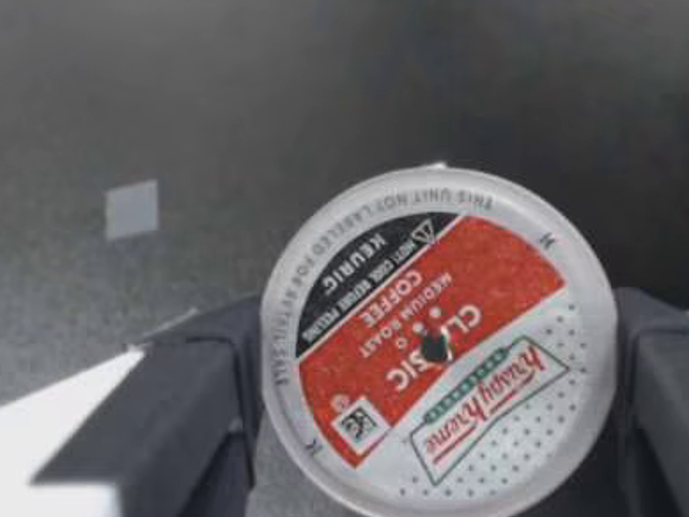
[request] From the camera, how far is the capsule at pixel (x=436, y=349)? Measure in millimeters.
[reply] 121 mm
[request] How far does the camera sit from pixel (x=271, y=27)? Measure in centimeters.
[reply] 43.8 cm
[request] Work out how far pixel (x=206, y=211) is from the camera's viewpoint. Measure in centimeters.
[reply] 39.8 cm
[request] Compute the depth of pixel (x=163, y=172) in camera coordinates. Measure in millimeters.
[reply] 412 mm
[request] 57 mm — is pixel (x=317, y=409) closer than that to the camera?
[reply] no
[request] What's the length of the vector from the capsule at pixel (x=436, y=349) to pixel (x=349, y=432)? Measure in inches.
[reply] 0.5 in
